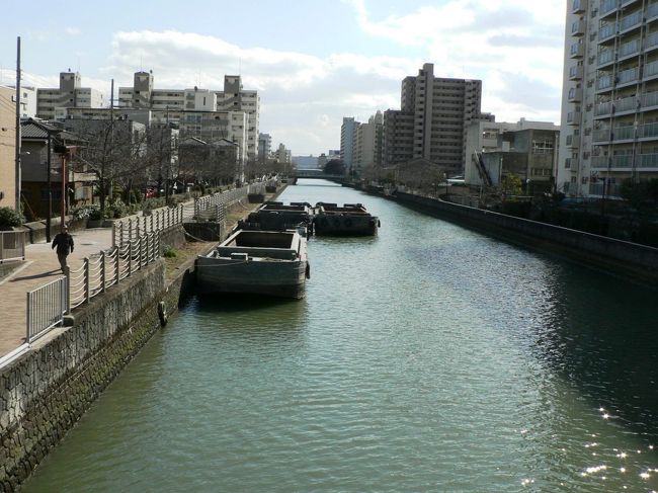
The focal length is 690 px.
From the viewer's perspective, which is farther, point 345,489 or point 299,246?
point 299,246

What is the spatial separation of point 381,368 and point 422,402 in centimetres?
215

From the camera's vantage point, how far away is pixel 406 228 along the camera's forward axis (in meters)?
56.0

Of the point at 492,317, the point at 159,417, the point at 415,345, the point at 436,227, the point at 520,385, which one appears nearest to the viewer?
the point at 159,417

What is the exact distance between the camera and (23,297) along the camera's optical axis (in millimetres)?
13367

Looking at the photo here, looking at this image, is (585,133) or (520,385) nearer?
(520,385)

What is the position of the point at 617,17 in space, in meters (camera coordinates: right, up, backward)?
(22.31, 17.72, -53.28)

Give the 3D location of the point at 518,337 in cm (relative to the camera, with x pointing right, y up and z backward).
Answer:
(516, -248, -1870)

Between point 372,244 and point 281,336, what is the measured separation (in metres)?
25.0

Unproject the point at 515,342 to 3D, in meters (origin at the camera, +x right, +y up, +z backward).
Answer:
(4.92, -2.53, -18.11)

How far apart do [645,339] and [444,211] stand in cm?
5058

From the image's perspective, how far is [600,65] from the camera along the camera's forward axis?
5547cm

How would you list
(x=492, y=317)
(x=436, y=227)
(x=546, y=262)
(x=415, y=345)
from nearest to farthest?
(x=415, y=345)
(x=492, y=317)
(x=546, y=262)
(x=436, y=227)

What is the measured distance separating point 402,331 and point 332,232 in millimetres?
29072

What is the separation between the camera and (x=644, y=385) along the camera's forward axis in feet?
48.0

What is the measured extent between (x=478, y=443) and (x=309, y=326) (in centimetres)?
842

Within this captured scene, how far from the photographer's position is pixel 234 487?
31.1ft

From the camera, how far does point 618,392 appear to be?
46.2 ft

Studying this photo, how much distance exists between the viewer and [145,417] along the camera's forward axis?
1186cm

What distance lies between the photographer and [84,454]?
10219 millimetres

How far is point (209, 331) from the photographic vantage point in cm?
1803

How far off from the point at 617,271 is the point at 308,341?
1965 centimetres

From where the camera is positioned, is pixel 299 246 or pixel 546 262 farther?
pixel 546 262
